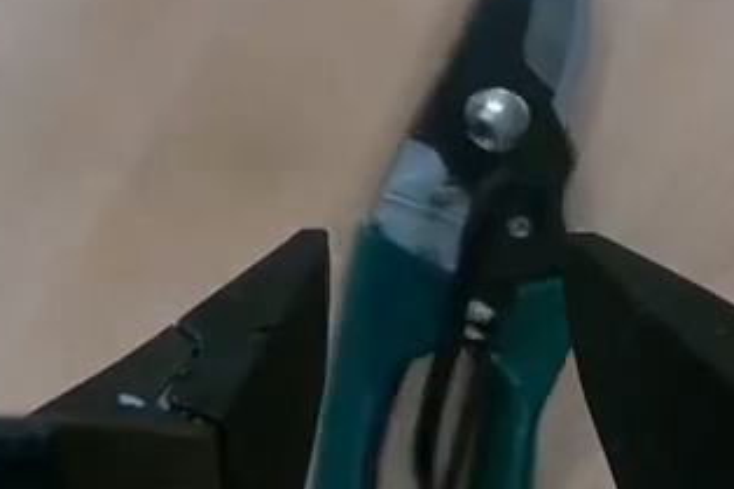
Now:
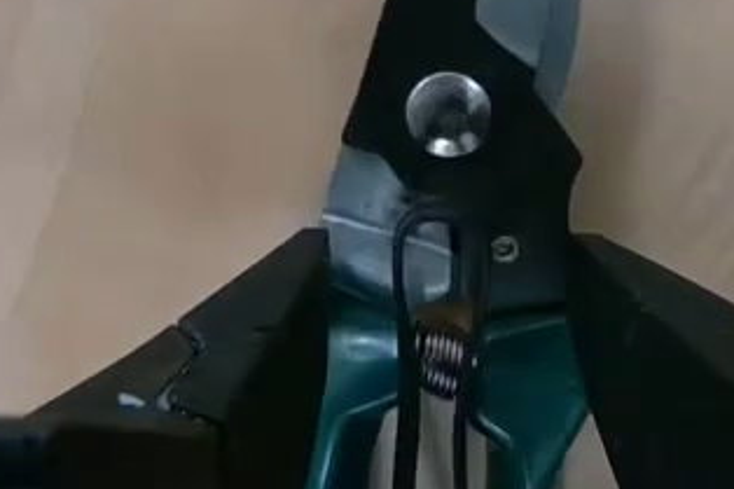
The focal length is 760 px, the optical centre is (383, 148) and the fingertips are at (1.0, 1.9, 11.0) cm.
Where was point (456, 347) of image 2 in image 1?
[488, 310]
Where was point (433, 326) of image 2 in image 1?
[467, 294]
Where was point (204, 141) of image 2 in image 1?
[278, 127]
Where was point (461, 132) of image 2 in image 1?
[504, 133]
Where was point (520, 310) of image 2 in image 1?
[527, 277]
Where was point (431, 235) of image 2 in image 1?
[461, 212]
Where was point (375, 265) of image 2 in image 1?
[415, 235]
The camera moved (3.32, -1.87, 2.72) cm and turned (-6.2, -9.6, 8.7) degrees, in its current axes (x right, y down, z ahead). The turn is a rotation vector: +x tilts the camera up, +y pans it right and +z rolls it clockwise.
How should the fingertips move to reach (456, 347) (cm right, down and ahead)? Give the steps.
Same point in image 1: (488, 310)
Lens distortion: small
Without the rotation = (488, 310) rotated by (6.2, 9.6, -8.7) degrees = (637, 203)
Shift in x = 637 − 456 = 181 px
Pixels from centre = 637 − 383 = 254 px
Depth = (focal length × move right − pixels from centre × move ahead) ÷ shift = (760 × 3.32 − 254 × 2.72) ÷ 181 = (2523.2 − 690.88) ÷ 181 = 1832.32 ÷ 181 = 10.1 cm
Right of the camera = (x − centre x) × depth ÷ focal length = (456 − 383) × 10.1 ÷ 760 = 1.0 cm
Down from the camera = (y − centre y) × depth ÷ focal length = (347 − 148) × 10.1 ÷ 760 = 2.6 cm
From the fingertips = (right, down, depth) − fingertips = (1.0, 2.6, 10.1) − (1.0, 1.9, 11.0) = (0.0, 0.7, -0.9) cm
Between the fingers? yes
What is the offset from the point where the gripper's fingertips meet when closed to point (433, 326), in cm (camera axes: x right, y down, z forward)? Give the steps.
Same point in image 1: (467, 294)
Lens distortion: small
Without the rotation = (467, 294) rotated by (6.2, 9.6, -8.7) degrees = (613, 189)
Shift in x = 613 − 433 = 180 px
Pixels from centre = 613 − 383 = 230 px
Depth = (focal length × move right − pixels from centre × move ahead) ÷ shift = (760 × 3.32 − 230 × 2.72) ÷ 180 = (2523.2 − 625.6) ÷ 180 = 1897.6 ÷ 180 = 10.5 cm
Right of the camera = (x − centre x) × depth ÷ focal length = (433 − 383) × 10.5 ÷ 760 = 0.7 cm
Down from the camera = (y − centre y) × depth ÷ focal length = (326 − 148) × 10.5 ÷ 760 = 2.5 cm
From the fingertips = (right, down, depth) − fingertips = (0.7, 2.5, 10.5) − (1.0, 1.9, 11.0) = (-0.3, 0.6, -0.5) cm
Between the fingers? yes
